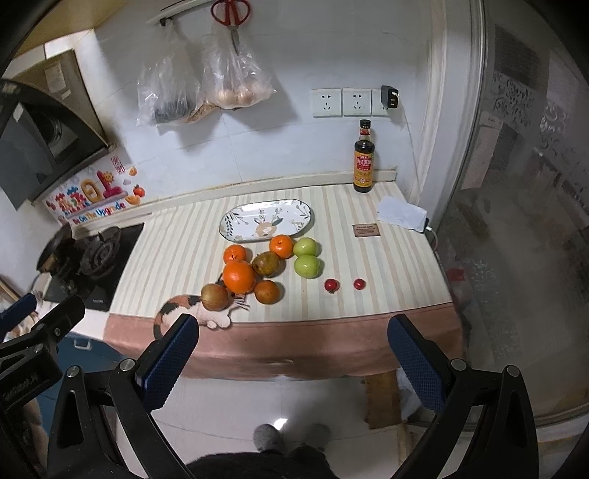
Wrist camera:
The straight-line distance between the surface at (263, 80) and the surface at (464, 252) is 76.4 centimetres.
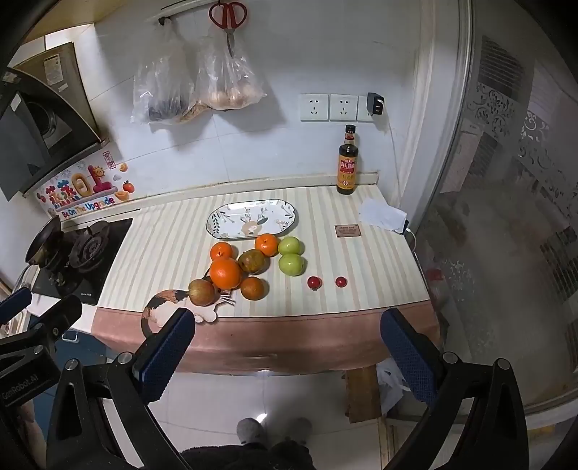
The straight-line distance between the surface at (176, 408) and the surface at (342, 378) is 100.2 centimetres.
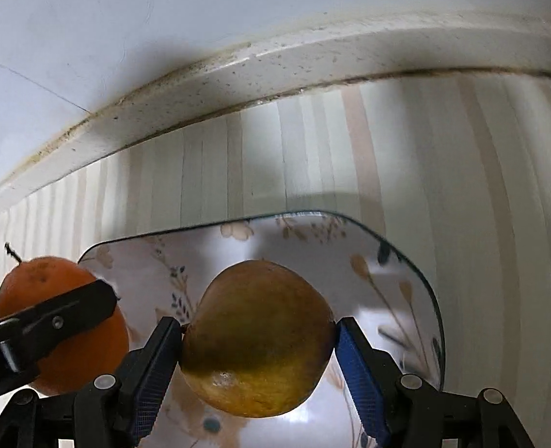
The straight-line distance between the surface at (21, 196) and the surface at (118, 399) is 40.6 centimetres.
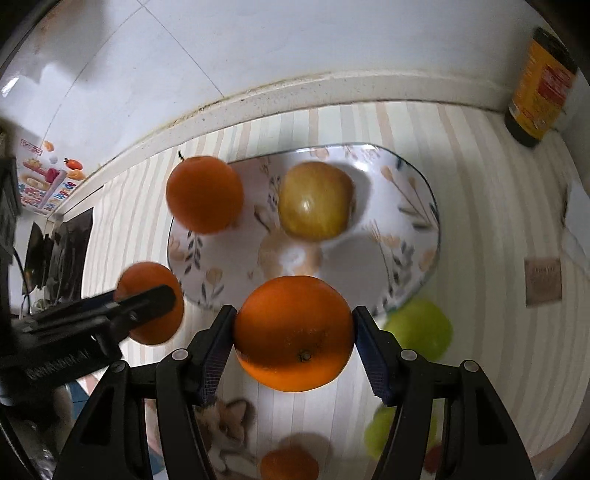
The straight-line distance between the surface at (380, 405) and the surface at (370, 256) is 14.2 centimetres.
